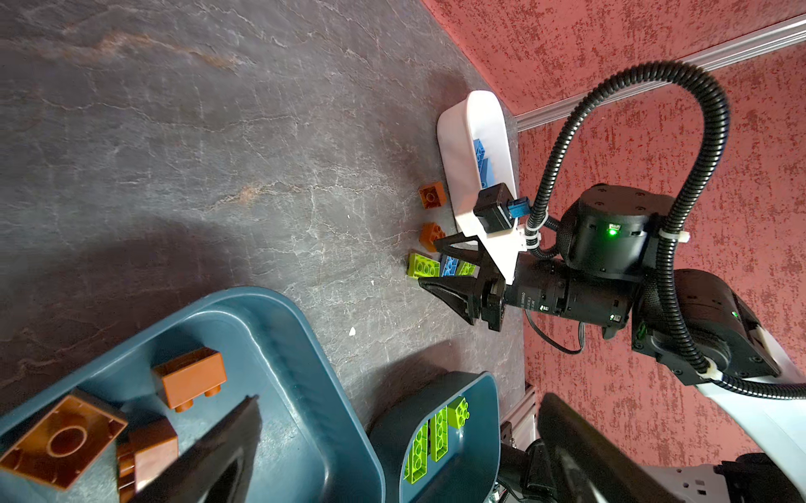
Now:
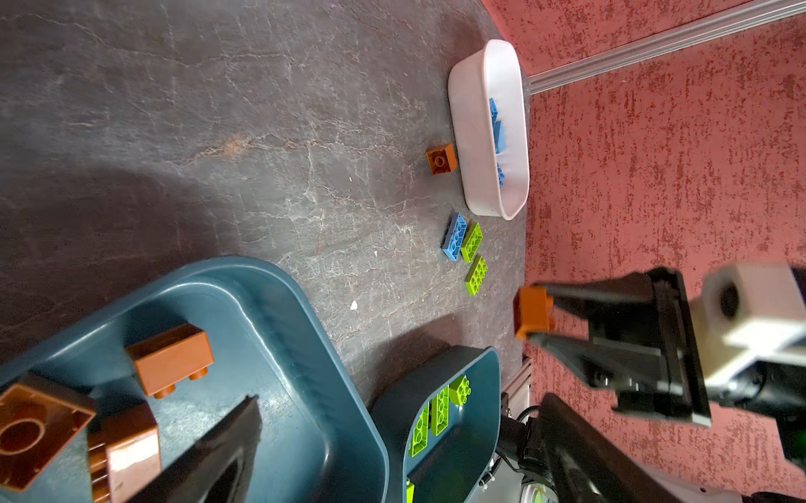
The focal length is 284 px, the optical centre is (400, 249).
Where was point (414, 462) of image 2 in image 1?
[414, 491]
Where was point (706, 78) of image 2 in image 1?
[677, 114]
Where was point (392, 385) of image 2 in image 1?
[390, 410]
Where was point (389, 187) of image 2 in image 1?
[384, 222]
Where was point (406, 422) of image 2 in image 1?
[403, 444]
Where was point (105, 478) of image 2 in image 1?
[132, 483]
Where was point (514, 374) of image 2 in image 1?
[517, 403]
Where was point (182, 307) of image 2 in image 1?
[201, 332]
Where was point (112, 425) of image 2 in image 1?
[139, 436]
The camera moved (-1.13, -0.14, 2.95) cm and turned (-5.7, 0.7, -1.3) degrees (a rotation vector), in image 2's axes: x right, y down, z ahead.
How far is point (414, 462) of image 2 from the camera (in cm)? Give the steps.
Match in image 1: (414, 491)
Lens distortion: small, but non-square pixels can throw off triangulation
Depth by eye ~ 37.8 cm
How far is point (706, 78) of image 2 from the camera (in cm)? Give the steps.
Match in image 1: (677, 114)
Lens distortion: small, but non-square pixels can throw off triangulation
Depth by eye ~ 59.6 cm
